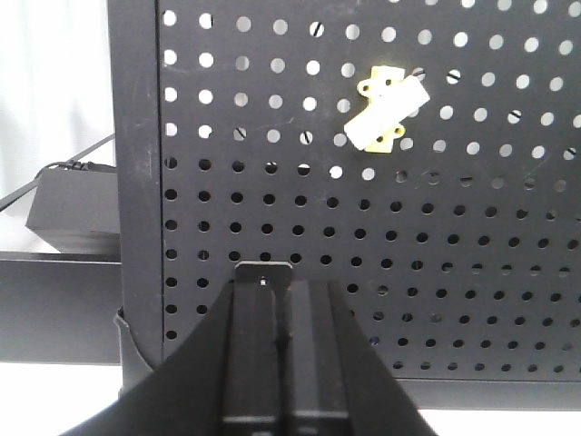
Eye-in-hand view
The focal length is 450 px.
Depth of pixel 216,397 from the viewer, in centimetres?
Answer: 6.8
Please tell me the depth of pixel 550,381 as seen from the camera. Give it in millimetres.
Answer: 261
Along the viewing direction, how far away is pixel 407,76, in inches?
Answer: 7.9
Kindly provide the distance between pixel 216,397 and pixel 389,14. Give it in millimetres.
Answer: 176
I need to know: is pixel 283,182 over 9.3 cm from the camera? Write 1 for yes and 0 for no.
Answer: 1
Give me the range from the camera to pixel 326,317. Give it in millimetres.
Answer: 92
